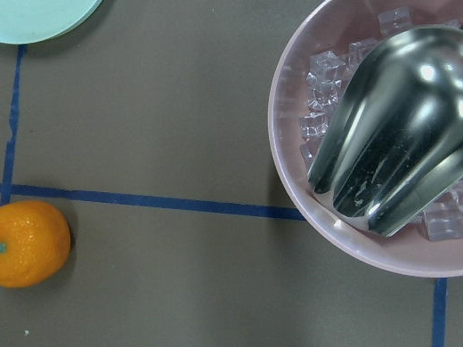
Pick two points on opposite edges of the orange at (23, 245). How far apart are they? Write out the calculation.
True size ≈ 7.0 cm
Edge pixels: (23, 201), (23, 286)
Size in the image = 286 − 201 = 85 px
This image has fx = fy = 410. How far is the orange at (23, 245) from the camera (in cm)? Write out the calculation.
Depth = focal length × true size ÷ size in the image = 410 × 7.0 ÷ 85 = 33.8 cm
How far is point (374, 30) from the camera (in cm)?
32.8
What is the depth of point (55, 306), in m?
0.383
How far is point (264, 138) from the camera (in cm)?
37.0
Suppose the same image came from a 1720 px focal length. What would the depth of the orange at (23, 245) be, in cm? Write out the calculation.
Depth = focal length × true size ÷ size in the image = 1720 × 7.0 ÷ 85 = 141.6 cm
